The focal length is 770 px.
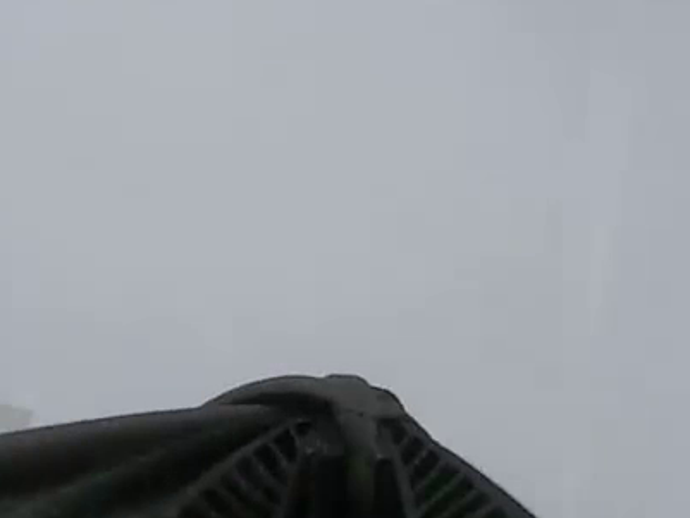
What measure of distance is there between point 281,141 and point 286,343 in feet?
0.473

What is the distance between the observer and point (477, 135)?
55.8cm

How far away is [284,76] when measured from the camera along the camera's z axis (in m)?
0.571

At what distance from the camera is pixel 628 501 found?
1.698 feet

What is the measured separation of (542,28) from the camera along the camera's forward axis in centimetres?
56.3

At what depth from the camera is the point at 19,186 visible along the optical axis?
0.573 m

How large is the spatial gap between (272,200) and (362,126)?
84 millimetres

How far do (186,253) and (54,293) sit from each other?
0.315ft

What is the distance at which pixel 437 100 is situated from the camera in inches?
22.14

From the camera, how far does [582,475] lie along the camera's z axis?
524 millimetres

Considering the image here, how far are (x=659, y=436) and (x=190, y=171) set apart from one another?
379mm

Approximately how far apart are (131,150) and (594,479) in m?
0.400

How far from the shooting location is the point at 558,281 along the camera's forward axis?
542 mm

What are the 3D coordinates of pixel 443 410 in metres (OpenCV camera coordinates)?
(0.069, 0.106, 0.538)

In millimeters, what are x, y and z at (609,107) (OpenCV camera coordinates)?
(192, -110, 552)

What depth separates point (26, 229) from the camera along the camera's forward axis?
0.570 m

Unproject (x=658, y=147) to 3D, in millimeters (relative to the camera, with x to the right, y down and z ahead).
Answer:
(225, -81, 544)

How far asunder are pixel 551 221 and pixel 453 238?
72 millimetres
